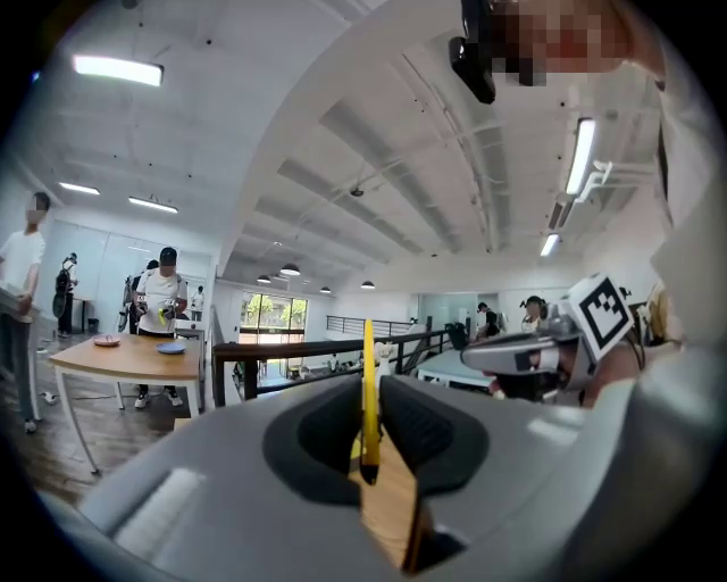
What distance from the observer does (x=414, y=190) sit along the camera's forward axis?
10.263ft

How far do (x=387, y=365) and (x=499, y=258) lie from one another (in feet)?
19.161

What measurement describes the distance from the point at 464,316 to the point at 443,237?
3370 millimetres

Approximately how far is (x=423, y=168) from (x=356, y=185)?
4.321ft

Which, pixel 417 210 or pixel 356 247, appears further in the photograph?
pixel 356 247

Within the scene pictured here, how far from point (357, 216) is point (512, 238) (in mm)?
4464

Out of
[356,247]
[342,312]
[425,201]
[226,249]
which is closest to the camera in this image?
[226,249]

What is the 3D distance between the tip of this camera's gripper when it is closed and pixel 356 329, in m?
7.357

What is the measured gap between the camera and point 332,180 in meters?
3.079

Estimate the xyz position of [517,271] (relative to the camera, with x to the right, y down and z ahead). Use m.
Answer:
(4.745, -0.624, 4.447)

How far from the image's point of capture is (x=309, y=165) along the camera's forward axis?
104.68 inches

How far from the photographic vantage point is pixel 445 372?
1.358 meters

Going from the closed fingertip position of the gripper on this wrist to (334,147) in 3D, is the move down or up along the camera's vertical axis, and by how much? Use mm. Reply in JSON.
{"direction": "up", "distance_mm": 2360}

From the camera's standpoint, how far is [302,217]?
14.183 ft

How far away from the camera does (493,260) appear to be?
4922 mm

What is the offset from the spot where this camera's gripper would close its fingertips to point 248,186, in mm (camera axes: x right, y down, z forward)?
(-1022, -926, 1022)

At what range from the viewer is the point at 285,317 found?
24.078ft

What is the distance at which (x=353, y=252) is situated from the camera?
6.655 meters

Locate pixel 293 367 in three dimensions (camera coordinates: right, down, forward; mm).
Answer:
(-3752, 3854, 7707)

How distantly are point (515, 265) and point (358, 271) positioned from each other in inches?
238.01

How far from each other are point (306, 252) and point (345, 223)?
208.2 cm

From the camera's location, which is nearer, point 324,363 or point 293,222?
point 293,222

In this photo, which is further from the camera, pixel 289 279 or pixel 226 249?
pixel 289 279

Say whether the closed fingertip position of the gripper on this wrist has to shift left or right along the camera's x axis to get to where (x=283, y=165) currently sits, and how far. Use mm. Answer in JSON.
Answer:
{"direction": "left", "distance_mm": 1605}

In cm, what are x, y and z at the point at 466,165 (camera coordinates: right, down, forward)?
(139.7, -180.2, 193.7)

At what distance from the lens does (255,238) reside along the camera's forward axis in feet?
15.458

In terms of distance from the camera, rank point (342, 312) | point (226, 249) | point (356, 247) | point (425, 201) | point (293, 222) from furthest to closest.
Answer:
point (342, 312) > point (356, 247) > point (293, 222) > point (425, 201) > point (226, 249)
